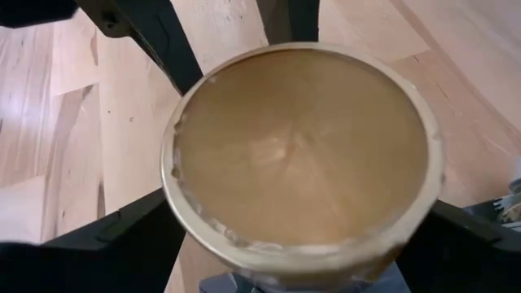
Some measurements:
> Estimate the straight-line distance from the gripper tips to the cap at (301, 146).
roughly 35 millimeters
